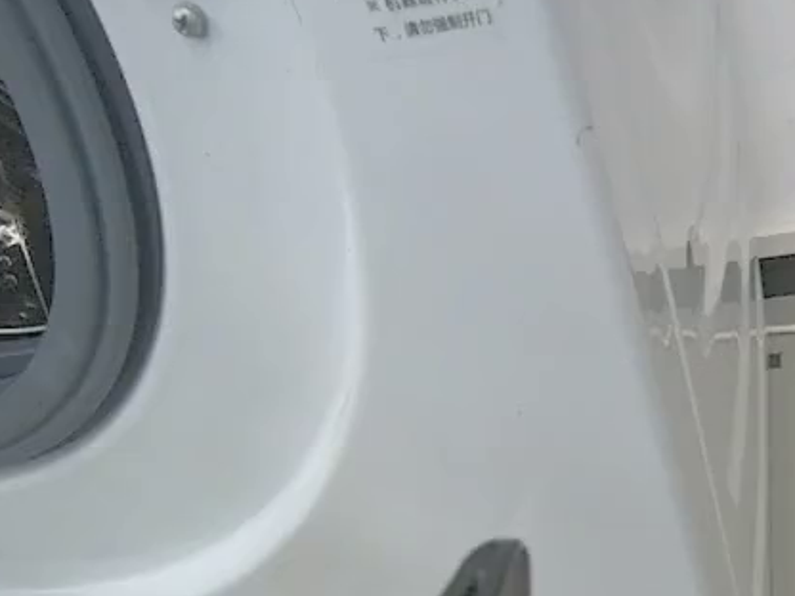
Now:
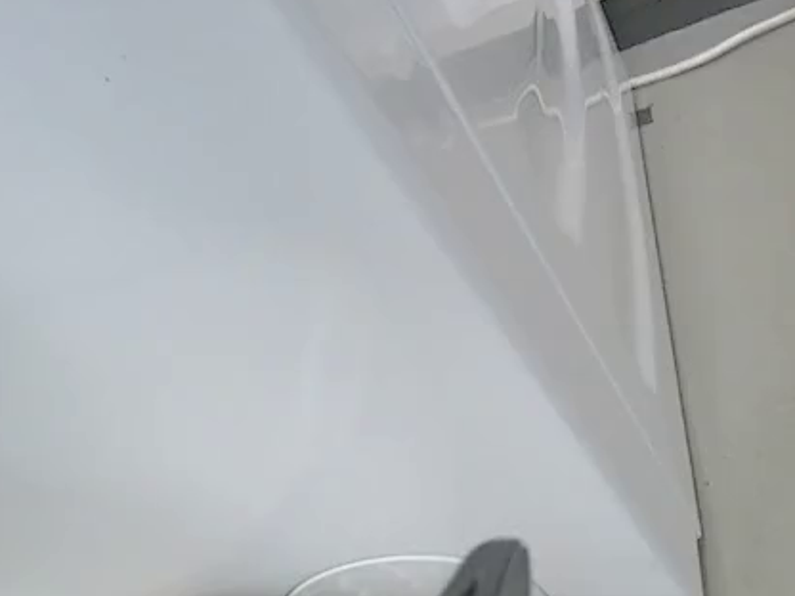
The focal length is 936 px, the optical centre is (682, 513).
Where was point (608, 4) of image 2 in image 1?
[765, 263]
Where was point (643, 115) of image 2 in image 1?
[774, 359]
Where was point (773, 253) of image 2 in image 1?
out of view
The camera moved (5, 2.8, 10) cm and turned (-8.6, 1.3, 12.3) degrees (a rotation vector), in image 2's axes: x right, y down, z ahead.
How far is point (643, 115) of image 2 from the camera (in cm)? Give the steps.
In image 1: (774, 359)
Lens distortion: small
With the camera's turn undone = (774, 359) rotated by (8.6, -1.3, -12.3) degrees = (704, 197)
Disparity in y = 197 - 115 = 82 px
Pixels from centre = 197 - 513 = -316 px
Depth = (focal length * move down - pixels from centre * move ahead) / disparity = (936 * 2.8 - (-316) * 10) / 82 = (2620.8 - (-3160)) / 82 = 5780.8 / 82 = 70.5 cm
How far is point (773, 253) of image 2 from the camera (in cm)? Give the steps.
In image 1: out of view, so can't triangulate
Estimated depth ≈ 58.4 cm
